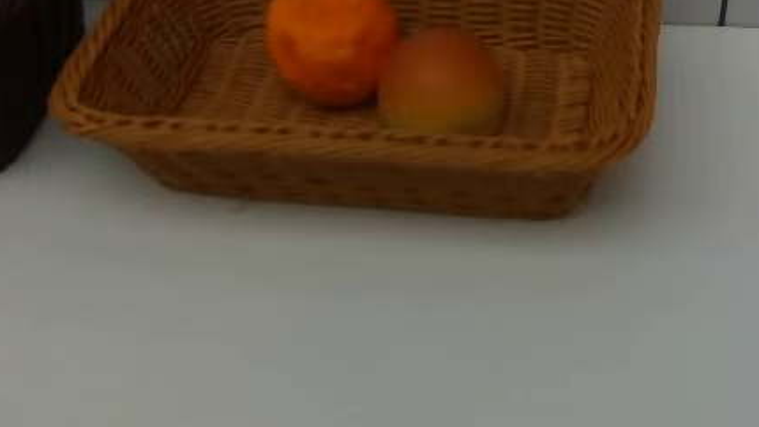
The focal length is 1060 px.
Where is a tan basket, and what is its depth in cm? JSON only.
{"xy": [369, 172], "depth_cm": 53.3}
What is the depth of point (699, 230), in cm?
55.0
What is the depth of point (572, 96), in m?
0.615
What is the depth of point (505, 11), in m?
0.641
